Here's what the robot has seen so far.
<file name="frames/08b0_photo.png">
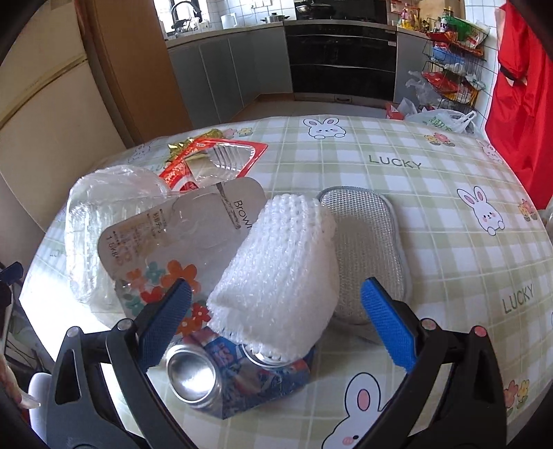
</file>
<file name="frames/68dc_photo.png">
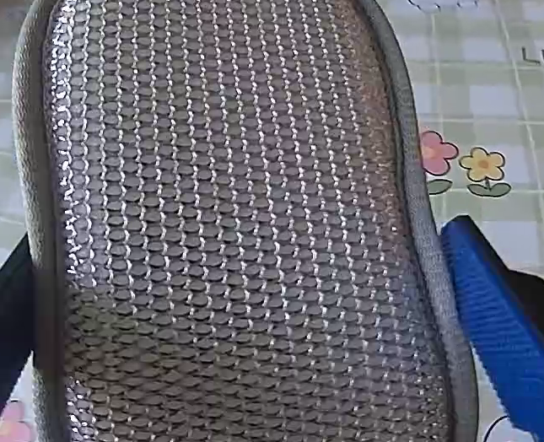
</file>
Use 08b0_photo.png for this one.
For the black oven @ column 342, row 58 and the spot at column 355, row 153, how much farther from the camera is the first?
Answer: 1003 millimetres
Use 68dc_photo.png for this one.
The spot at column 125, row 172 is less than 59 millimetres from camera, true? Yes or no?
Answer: No
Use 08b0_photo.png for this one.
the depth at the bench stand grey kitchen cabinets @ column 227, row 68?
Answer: 1226 millimetres
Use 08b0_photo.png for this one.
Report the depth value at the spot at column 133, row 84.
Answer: 553 millimetres
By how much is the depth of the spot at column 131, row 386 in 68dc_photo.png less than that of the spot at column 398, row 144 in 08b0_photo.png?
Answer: 227 millimetres
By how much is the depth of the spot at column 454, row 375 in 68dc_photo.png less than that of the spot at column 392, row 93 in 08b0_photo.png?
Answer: 1289 millimetres
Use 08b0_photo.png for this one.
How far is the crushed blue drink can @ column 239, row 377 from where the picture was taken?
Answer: 129 millimetres
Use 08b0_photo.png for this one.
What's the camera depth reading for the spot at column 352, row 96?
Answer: 1571 millimetres
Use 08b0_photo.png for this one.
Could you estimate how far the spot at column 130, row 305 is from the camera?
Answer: 136 millimetres
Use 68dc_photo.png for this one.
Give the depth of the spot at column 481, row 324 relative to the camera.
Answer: 101 millimetres
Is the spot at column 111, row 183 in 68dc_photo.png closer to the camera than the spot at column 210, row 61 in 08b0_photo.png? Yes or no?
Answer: Yes
